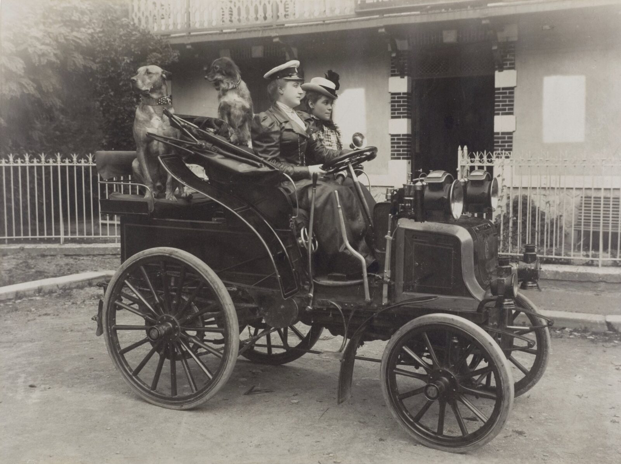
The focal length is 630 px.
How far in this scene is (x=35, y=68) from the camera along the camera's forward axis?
934cm

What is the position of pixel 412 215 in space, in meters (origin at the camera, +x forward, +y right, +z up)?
(3.58, 0.58, 0.09)

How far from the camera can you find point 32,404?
13.3 ft

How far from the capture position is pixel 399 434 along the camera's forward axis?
3613 millimetres

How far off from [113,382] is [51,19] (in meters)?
7.31

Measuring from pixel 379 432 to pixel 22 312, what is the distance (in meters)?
4.57

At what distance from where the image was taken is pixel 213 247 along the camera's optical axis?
4.11 m

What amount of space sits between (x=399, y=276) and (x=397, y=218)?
337 millimetres

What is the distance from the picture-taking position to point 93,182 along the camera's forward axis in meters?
12.4

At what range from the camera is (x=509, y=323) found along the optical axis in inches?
148

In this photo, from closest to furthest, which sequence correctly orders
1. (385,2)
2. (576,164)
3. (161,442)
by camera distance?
(161,442) → (576,164) → (385,2)

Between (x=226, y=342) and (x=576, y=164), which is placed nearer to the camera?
(x=226, y=342)

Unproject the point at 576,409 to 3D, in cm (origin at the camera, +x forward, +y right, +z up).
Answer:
(400, 168, -112)

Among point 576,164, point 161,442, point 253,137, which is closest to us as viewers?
point 161,442

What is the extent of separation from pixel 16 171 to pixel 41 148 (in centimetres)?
87

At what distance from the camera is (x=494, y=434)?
10.5ft

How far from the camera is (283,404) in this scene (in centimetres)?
411

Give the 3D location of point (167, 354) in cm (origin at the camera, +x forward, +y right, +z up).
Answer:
(402, -91, -78)

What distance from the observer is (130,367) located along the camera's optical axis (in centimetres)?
426

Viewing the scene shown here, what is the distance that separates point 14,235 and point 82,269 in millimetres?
2358

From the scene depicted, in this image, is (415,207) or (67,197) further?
(67,197)

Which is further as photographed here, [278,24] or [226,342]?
[278,24]

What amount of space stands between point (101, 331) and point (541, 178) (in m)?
7.06
